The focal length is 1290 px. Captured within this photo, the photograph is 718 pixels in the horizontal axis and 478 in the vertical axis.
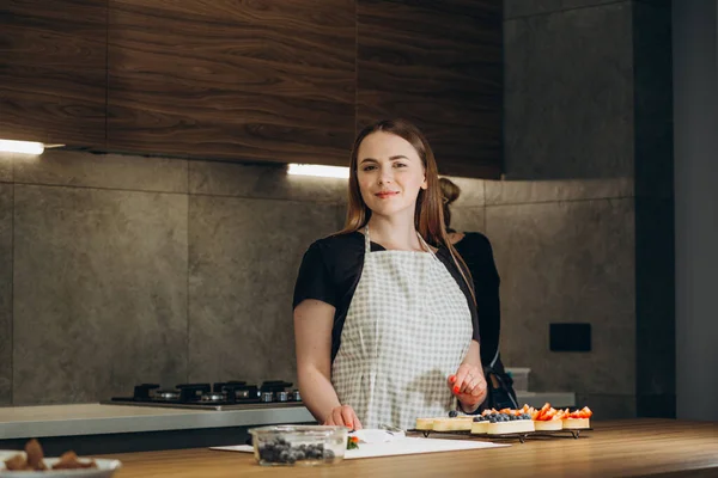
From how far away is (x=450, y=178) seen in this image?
4.70 m

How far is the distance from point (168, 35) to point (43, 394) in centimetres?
109

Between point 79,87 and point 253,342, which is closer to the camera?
point 79,87

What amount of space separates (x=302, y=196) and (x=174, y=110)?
80 centimetres

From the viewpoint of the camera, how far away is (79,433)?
10.4ft

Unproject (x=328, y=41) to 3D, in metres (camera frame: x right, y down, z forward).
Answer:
(-0.10, -0.62, 4.06)

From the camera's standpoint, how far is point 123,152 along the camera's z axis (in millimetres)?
3660

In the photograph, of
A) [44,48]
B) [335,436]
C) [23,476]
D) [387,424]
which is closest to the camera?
[23,476]

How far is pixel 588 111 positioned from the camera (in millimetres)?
4363

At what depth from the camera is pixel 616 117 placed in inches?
169

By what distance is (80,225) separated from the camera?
3830 mm

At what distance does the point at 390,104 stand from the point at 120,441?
1515 millimetres

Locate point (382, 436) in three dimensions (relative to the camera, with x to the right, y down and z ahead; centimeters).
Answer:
(4, 33, 217)

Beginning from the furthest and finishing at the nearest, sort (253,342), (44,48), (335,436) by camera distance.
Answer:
(253,342) → (44,48) → (335,436)

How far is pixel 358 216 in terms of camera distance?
2525 mm

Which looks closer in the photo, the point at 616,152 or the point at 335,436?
the point at 335,436

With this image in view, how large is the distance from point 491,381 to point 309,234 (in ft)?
4.78

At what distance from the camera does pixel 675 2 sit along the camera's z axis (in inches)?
172

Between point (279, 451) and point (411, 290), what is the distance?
0.71 meters

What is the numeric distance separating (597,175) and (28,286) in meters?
1.88

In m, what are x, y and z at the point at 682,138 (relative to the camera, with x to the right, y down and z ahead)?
(1.08, -0.34, 4.33)

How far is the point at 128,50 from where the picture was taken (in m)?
3.58

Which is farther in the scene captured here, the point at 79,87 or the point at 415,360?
the point at 79,87
